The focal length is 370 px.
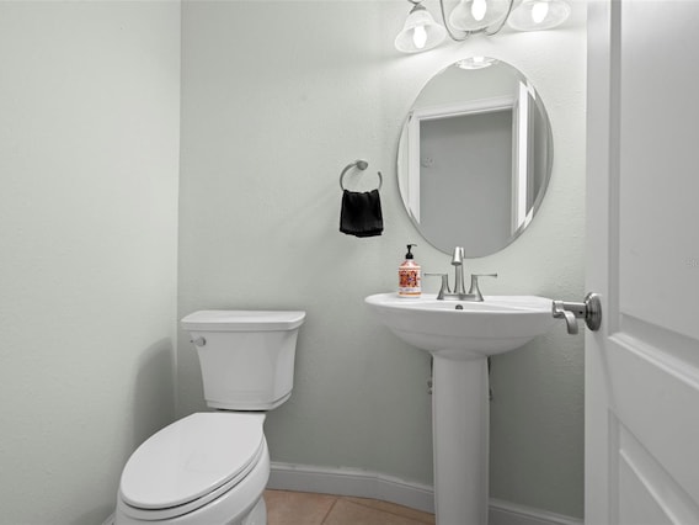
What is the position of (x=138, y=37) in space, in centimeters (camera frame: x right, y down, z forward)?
(-83, -89, 144)

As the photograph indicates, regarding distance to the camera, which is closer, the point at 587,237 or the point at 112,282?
the point at 587,237

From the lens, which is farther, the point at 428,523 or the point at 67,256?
the point at 428,523

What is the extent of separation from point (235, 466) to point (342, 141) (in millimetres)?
1226

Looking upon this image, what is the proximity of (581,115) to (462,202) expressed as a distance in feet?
1.56

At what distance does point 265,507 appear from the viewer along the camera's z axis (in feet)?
4.43

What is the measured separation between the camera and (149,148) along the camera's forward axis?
150 centimetres

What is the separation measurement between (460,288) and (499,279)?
0.16 meters

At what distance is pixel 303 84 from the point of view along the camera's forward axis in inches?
62.5

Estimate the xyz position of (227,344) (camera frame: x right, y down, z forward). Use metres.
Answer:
(-0.47, 0.31, 1.39)

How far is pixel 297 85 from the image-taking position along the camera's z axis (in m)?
1.60

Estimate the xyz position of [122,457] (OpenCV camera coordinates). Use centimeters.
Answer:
(-85, 73, 136)

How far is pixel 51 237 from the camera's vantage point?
3.58 feet

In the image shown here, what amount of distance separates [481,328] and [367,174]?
81cm

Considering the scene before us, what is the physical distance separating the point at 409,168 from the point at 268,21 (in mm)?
918

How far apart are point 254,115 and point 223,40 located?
1.27 ft

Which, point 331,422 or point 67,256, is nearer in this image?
point 67,256

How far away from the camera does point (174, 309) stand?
5.50 feet

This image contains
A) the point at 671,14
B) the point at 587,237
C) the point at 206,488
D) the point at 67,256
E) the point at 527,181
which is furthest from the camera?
the point at 527,181

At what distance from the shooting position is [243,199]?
1.64 metres

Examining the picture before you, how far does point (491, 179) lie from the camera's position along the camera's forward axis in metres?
1.42

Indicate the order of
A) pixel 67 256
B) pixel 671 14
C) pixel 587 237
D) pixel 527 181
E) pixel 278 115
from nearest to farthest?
pixel 671 14 → pixel 587 237 → pixel 67 256 → pixel 527 181 → pixel 278 115

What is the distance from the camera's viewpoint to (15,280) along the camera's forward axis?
3.28 feet
